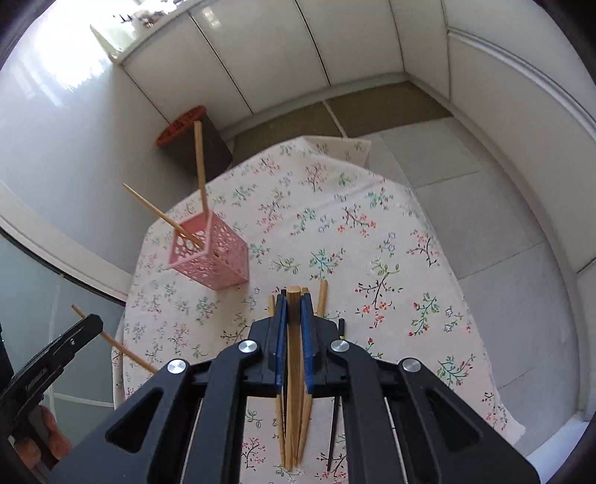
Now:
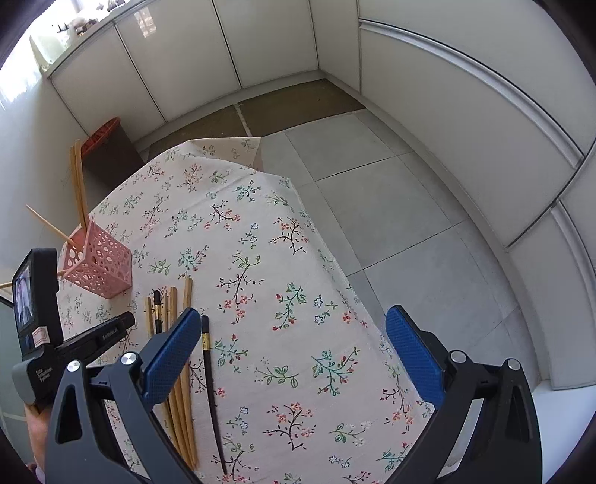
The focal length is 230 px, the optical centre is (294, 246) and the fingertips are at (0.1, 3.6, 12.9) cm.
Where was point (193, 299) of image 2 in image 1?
[329, 302]
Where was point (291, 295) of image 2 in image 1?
[426, 304]
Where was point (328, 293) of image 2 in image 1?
[457, 305]
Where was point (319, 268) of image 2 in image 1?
[449, 281]
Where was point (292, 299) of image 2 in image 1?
[427, 308]
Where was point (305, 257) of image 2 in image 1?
[439, 270]
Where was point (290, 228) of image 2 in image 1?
[425, 240]
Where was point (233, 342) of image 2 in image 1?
[369, 345]
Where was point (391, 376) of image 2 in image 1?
[490, 382]
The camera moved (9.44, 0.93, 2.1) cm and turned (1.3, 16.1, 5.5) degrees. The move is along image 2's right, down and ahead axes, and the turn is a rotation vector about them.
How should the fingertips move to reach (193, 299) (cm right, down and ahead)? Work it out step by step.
Same point in image 1: (329, 302)
Lens distortion: too large to triangulate
Estimated depth ~ 25.8 cm
Right of the camera ~ -12.3 cm
Down from the camera ~ 6.5 cm
From the fingertips = (right, down, depth) - fingertips = (-12.3, 6.5, 25.8) - (0.1, 3.6, 12.9) = (-12.4, 2.9, 12.9) cm
Between the fingers? no
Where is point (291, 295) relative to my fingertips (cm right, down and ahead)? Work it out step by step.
Same point in image 1: (426, 304)
Lens distortion: too large to triangulate
Estimated depth ~ 24.3 cm
Right of the camera = (x - centre x) * depth / focal length = (291 - 294) * 24.3 / 230 = -0.3 cm
Down from the camera = (y - centre y) * depth / focal length = (295 - 246) * 24.3 / 230 = 5.2 cm
From the fingertips = (right, down, depth) - fingertips = (-0.3, 5.2, 24.3) - (0.1, 3.6, 12.9) = (-0.4, 1.6, 11.4) cm
Between the fingers? no
